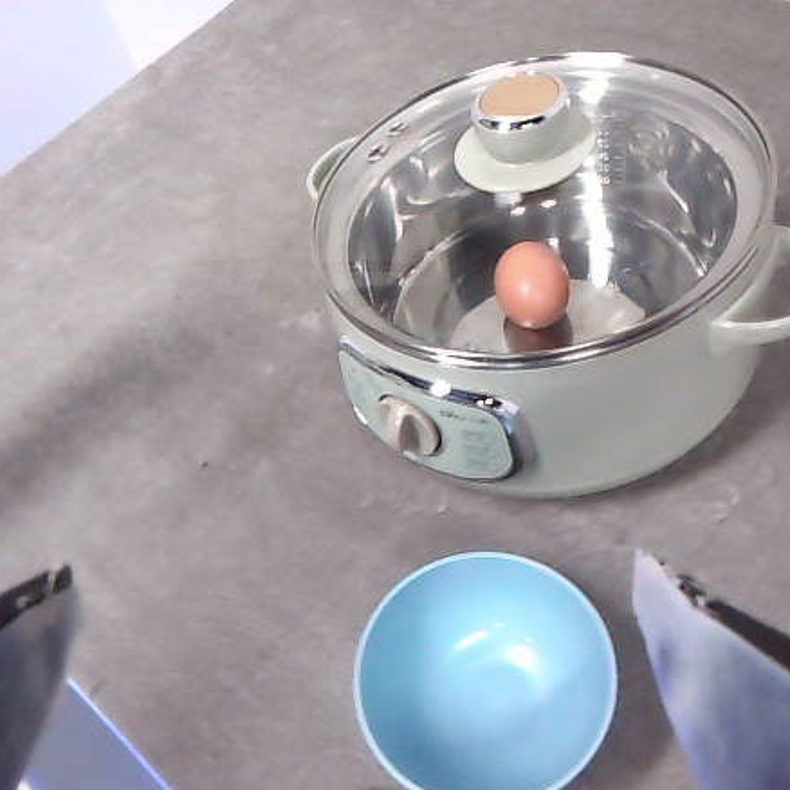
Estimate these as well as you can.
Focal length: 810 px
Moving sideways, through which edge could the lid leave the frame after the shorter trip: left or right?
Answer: Right
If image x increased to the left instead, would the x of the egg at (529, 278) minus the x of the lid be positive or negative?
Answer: Positive
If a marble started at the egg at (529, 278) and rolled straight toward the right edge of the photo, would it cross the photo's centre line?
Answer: No
